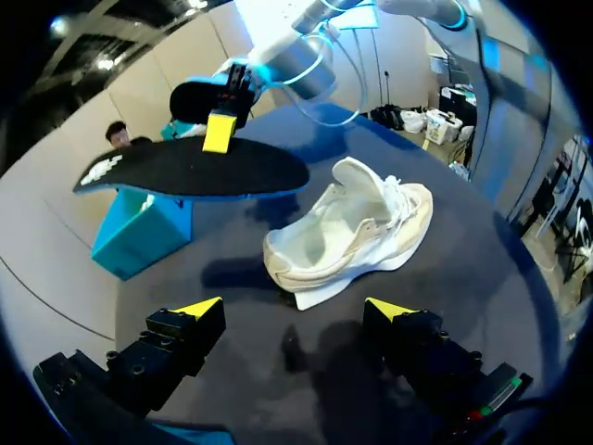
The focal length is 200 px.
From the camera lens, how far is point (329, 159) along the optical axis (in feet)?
1.559

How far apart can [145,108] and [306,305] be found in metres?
2.751

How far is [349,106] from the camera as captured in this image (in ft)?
6.465

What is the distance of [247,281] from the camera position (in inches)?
12.69

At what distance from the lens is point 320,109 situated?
72.9 cm

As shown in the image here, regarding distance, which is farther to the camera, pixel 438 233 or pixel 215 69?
pixel 215 69

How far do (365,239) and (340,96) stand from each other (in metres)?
2.305

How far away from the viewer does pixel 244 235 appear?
390 mm

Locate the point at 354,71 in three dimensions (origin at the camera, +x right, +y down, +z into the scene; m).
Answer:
(0.674, -1.754, 1.624)

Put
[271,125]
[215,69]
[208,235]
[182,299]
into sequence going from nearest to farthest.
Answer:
[182,299], [208,235], [271,125], [215,69]

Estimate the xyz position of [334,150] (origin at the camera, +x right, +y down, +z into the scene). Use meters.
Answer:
(0.109, -0.208, 0.498)

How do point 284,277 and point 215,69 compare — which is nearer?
point 284,277

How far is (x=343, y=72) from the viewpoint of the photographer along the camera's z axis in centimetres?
162.9

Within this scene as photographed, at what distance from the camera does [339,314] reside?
0.828 ft

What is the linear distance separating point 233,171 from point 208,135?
0.160 feet

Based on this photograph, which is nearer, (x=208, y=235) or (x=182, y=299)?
(x=182, y=299)

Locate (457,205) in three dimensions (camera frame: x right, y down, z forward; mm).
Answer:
(329, -44, 295)

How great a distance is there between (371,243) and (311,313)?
0.133m

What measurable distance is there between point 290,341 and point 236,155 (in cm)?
24.4

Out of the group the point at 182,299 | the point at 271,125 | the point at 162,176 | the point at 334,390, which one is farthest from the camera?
the point at 271,125

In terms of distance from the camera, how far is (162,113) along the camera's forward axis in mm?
1689

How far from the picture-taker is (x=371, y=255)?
23.0cm

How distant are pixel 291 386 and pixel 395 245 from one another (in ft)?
0.790
